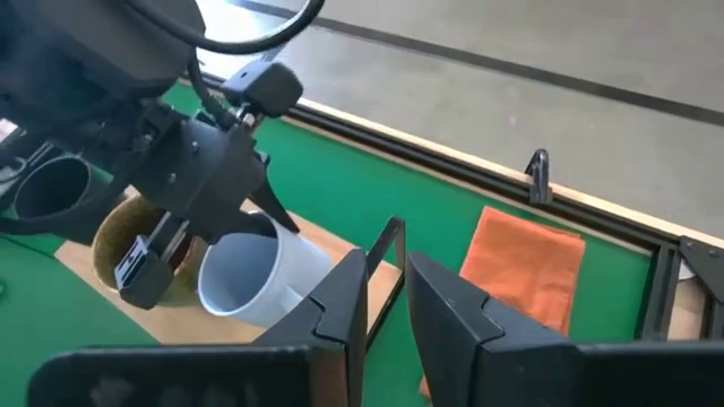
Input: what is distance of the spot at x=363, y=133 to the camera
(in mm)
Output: 543 millimeters
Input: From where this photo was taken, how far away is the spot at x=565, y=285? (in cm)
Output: 40.1 centimeters
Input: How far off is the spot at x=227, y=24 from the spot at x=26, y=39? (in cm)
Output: 241.3 centimeters
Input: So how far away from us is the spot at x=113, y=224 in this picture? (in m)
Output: 0.341 meters
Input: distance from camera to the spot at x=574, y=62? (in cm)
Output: 170.3 centimeters
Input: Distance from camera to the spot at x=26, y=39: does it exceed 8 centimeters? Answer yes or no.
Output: Yes
